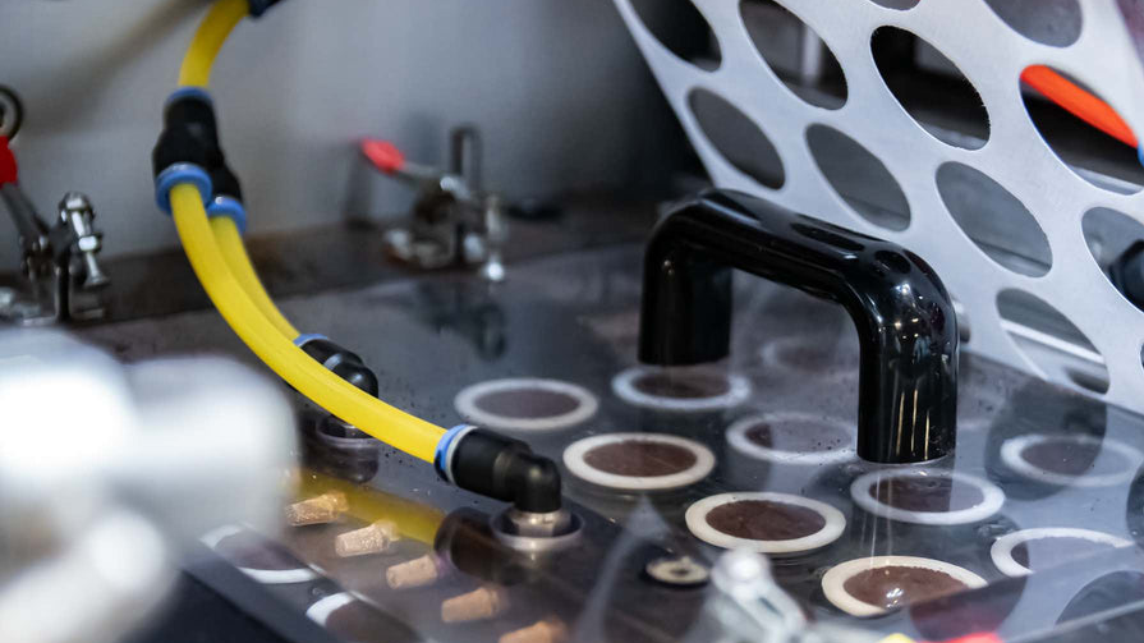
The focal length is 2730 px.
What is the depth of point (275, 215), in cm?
93.1
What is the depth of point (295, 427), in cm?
77.1
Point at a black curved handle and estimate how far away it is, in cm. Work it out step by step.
Pixel: (823, 272)
Opposite edges: (656, 233), (958, 382)
Apparent size = √((958 − 656)² + (382 − 233)²) = 337 px
Actual size ≈ 9.2 cm
Depth = focal length × actual size / apparent size = 2730 × 9.2 / 337 = 74.5 cm
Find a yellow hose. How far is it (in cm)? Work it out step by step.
Pixel: (284, 349)
Opposite edges: (169, 200), (428, 462)
Apparent size = √((428 − 169)² + (462 − 200)²) = 368 px
Actual size ≈ 10.2 cm
Depth = focal length × actual size / apparent size = 2730 × 10.2 / 368 = 75.7 cm
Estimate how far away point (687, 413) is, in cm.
79.8
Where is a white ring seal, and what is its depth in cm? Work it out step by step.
Pixel: (876, 563)
Opposite edges: (822, 587), (984, 579)
Apparent size = √((984 − 822)² + (587 − 579)²) = 162 px
Actual size ≈ 4.1 cm
Depth = focal length × actual size / apparent size = 2730 × 4.1 / 162 = 69.1 cm
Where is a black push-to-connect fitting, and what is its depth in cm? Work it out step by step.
Pixel: (502, 471)
Opposite edges: (439, 455), (561, 495)
Apparent size = √((561 − 439)² + (495 − 455)²) = 128 px
Actual size ≈ 3.3 cm
Depth = focal length × actual size / apparent size = 2730 × 3.3 / 128 = 70.4 cm
